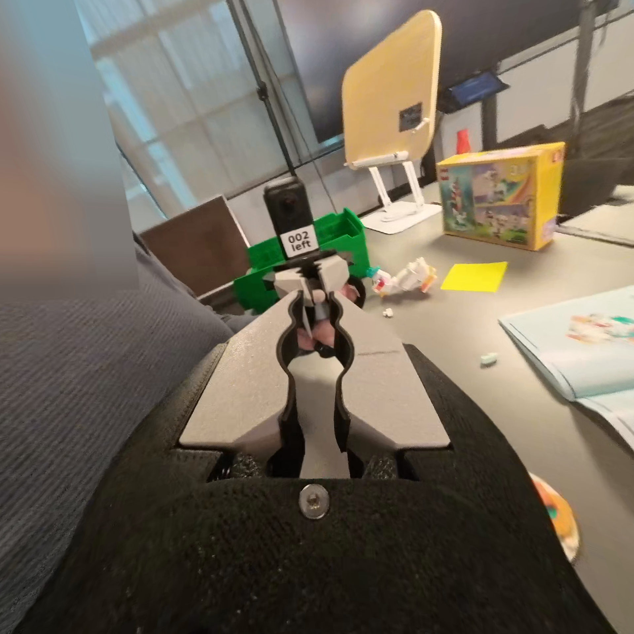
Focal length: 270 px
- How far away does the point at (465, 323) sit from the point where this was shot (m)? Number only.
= 0.36
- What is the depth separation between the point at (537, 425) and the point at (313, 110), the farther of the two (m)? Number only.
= 1.15
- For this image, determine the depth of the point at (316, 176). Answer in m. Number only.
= 2.83
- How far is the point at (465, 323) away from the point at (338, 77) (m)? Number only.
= 1.56
